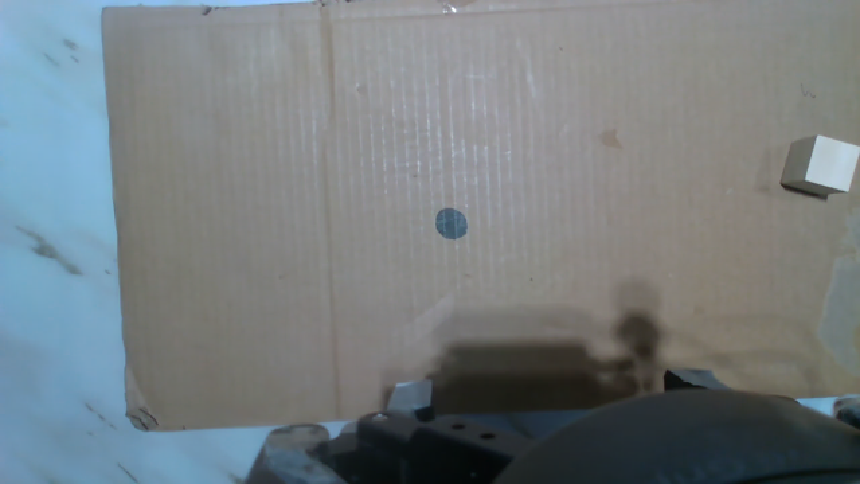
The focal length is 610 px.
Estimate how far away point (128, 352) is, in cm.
42.1
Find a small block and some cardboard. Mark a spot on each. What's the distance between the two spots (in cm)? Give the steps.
Small block: pixel (823, 156), depth ≈ 38.8 cm
Cardboard: pixel (593, 121), depth ≈ 42.0 cm
Offset in the image plane ≈ 14.1 cm
Depth offset = 42.0 - 38.8 = 3.2 cm
Total distance = sqrt(offset in the image plane^2 + depth offset^2) = sqrt(14.1^2 + 3.2^2) = 14.5 cm
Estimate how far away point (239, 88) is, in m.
0.42
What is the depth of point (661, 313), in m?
0.42
